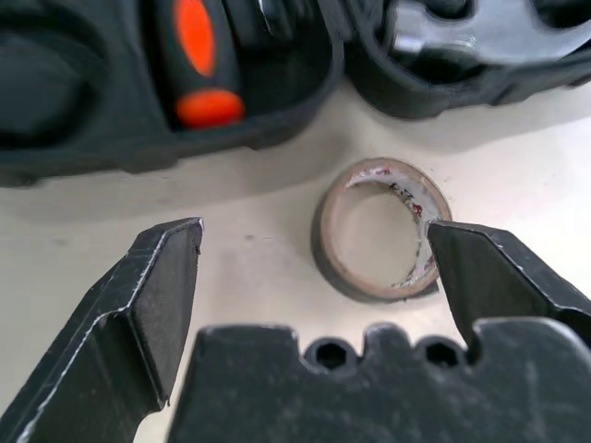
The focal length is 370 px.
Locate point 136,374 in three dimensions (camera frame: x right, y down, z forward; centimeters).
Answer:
(-2.8, 2.8, 6.4)

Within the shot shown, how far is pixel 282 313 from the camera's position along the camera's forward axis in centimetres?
12.8

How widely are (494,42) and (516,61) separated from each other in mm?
11

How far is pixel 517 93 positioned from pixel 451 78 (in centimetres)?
3.1

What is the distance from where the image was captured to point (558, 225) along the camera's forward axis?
0.516 feet

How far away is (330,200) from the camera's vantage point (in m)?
0.134

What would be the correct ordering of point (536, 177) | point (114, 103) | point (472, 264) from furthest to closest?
point (536, 177), point (114, 103), point (472, 264)

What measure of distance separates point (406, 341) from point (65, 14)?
14.3 centimetres

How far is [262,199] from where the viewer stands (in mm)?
138

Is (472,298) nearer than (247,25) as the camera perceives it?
Yes

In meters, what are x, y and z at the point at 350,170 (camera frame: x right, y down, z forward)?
(0.023, -0.019, 0.143)

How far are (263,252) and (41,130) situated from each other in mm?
82

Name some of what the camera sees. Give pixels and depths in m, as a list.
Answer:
- roll [383, 230]: 0.139 m

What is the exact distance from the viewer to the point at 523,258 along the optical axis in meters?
0.070

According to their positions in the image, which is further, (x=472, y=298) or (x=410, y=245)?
(x=410, y=245)

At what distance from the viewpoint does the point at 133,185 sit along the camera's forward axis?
0.131m

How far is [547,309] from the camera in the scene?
0.198 ft

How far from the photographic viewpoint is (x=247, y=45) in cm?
13.7
